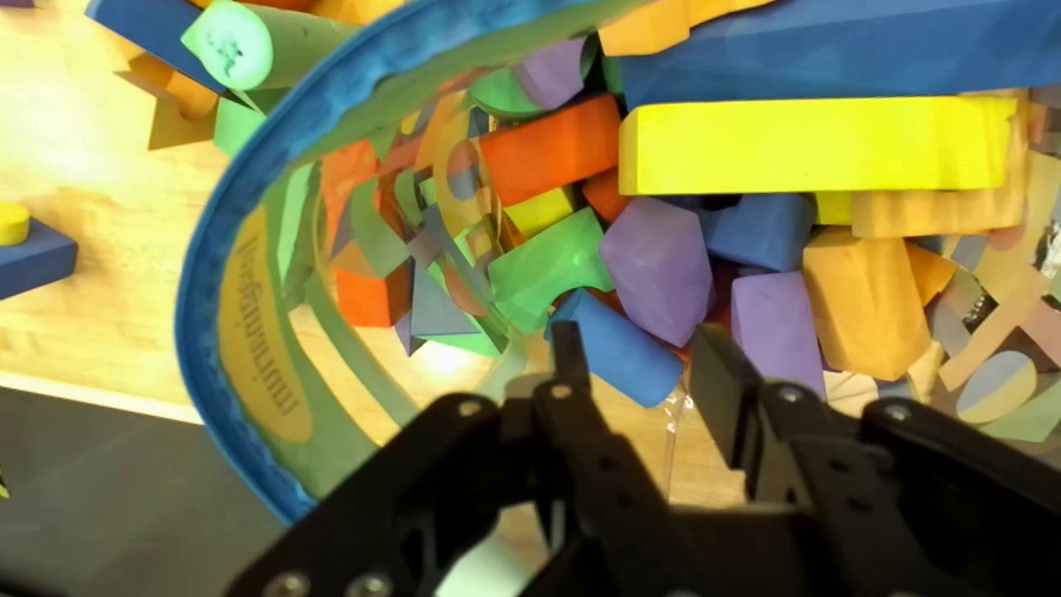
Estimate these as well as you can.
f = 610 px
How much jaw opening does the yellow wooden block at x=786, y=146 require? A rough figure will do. 4 cm
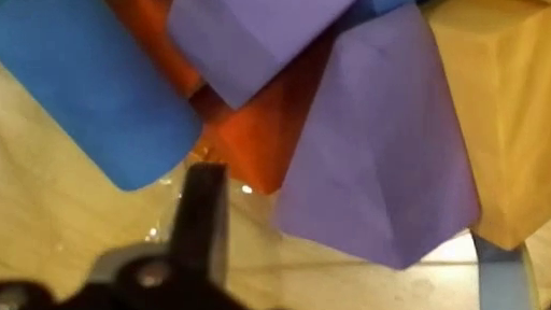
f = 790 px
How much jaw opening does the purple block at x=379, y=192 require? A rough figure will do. 5 cm
